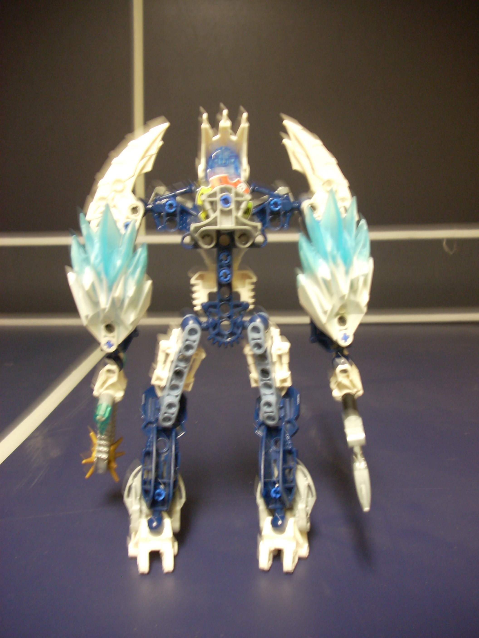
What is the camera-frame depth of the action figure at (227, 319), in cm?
30.3
